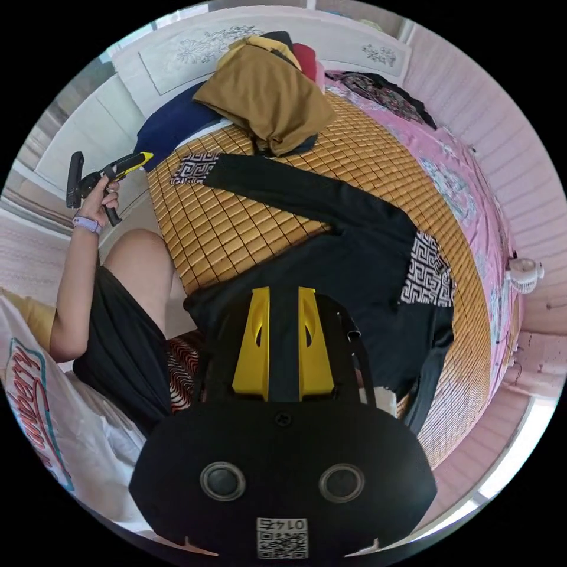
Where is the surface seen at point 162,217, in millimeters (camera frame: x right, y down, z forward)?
(-280, -163, 298)

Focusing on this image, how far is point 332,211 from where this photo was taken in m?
0.31

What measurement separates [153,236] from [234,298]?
0.775 feet

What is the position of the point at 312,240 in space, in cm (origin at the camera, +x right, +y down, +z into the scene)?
(5.2, -9.0, 30.0)

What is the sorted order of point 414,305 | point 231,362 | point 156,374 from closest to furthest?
point 231,362, point 156,374, point 414,305

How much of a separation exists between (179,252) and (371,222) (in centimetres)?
40.5

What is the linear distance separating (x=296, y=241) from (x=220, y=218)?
15.8 centimetres

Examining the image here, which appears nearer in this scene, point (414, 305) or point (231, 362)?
point (231, 362)

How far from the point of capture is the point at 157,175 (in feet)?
1.00

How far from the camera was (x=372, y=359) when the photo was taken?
29.2cm

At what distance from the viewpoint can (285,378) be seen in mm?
284

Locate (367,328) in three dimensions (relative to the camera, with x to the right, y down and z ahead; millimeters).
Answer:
(160, 76, 294)

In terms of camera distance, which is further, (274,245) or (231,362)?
(274,245)

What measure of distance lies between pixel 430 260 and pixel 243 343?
45.5 centimetres

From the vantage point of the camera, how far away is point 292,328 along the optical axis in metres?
0.29

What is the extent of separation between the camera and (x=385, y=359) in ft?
0.96

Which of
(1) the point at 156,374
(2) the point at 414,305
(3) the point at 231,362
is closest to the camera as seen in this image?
(3) the point at 231,362

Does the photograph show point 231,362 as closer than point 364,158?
Yes

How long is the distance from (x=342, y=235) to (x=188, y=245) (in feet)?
1.01

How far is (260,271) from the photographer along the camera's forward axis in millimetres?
294

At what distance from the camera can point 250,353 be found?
7.2 cm

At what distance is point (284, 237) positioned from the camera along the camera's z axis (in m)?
0.30

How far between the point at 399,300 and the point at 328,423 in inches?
13.83
